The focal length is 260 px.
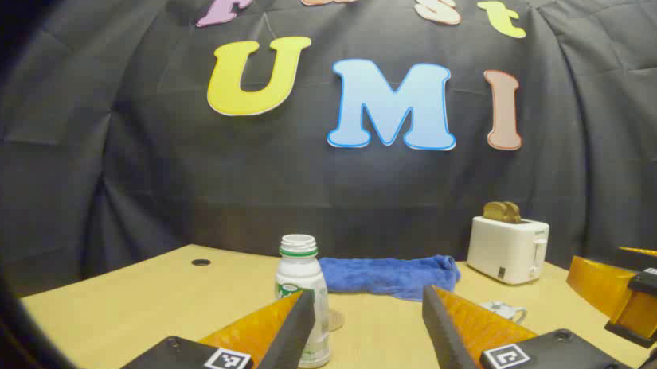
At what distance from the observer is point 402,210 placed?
70.8 cm

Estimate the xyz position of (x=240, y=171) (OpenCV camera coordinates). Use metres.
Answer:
(-0.272, -0.044, 0.748)

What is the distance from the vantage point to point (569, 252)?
0.645 m

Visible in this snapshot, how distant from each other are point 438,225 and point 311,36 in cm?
82.8

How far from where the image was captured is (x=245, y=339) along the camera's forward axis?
0.285 ft

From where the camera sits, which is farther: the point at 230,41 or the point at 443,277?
the point at 230,41

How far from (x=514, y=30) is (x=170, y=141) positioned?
1.492 m

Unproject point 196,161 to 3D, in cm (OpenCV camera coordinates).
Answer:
(-44.0, -8.2, 76.2)

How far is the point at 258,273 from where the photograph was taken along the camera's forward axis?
0.624 m

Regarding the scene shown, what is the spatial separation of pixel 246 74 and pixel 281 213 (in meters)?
0.535

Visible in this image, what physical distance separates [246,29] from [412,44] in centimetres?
62.4

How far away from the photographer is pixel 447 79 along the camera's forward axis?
27.77 inches

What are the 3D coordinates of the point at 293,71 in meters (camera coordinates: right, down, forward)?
(-0.123, -0.412, 0.745)

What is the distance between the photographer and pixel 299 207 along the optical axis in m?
0.731

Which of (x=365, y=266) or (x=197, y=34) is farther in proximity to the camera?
(x=197, y=34)

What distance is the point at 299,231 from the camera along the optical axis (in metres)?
0.730

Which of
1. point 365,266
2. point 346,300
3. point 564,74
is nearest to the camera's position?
point 346,300

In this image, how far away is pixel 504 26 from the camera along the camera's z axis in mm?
697

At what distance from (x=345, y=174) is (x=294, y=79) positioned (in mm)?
383

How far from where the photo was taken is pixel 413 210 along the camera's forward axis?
0.705 m

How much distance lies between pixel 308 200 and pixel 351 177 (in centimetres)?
14.4

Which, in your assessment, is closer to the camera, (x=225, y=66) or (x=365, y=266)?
(x=365, y=266)

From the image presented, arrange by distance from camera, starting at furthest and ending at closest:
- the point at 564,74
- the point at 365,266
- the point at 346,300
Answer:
the point at 564,74 → the point at 365,266 → the point at 346,300
